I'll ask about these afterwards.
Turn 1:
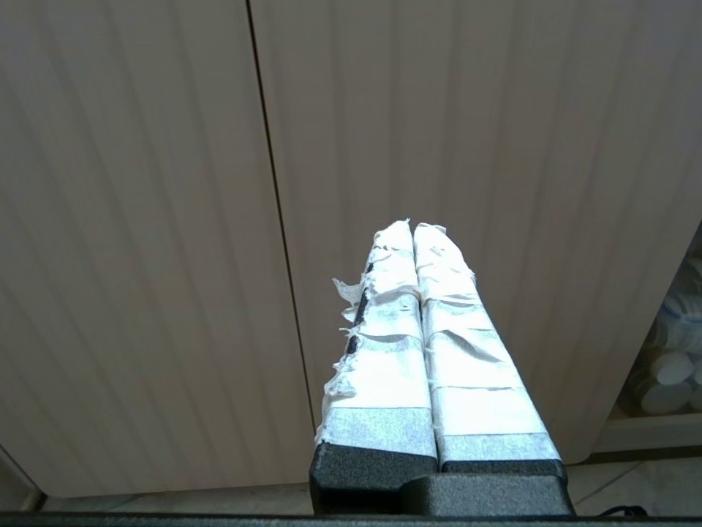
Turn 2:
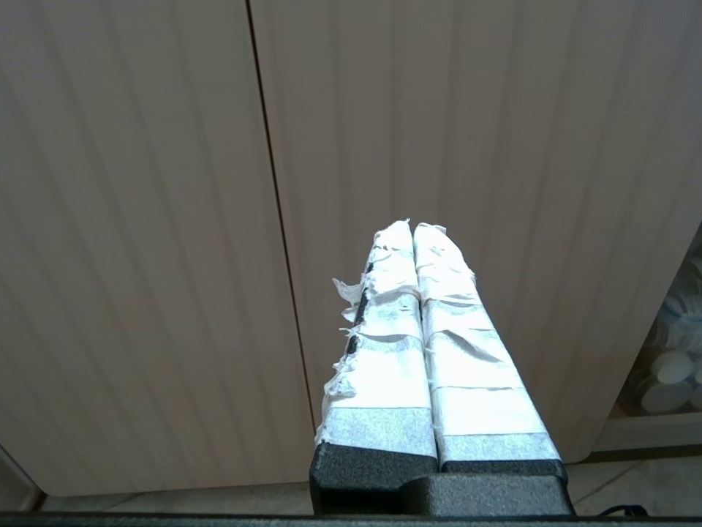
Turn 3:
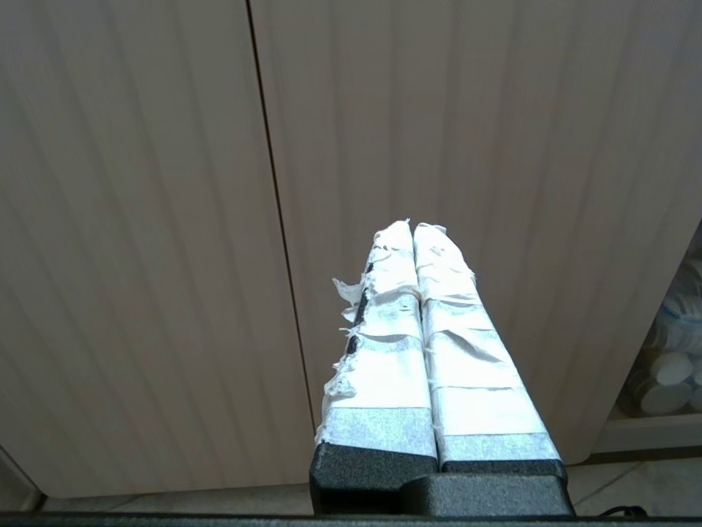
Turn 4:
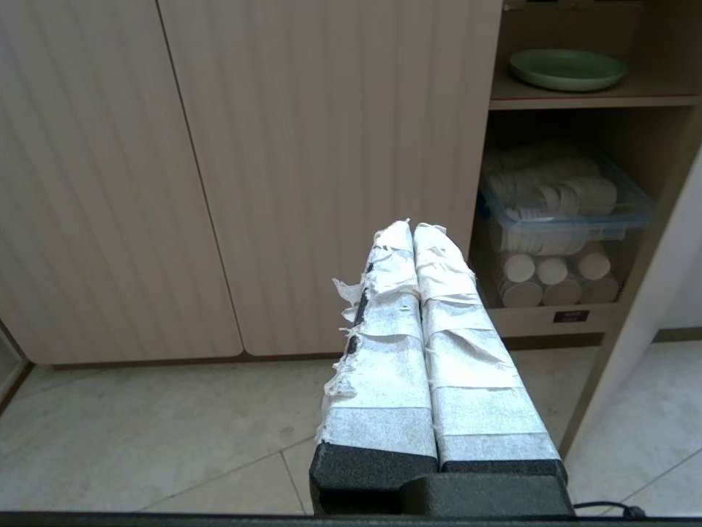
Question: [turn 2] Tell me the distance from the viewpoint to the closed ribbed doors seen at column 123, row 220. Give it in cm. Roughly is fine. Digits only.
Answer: 44

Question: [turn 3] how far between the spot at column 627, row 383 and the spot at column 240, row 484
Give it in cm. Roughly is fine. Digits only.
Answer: 65

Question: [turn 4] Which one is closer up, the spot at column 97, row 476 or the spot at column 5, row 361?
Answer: spot at column 97, row 476

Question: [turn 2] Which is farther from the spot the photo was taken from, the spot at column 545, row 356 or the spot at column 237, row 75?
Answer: spot at column 545, row 356

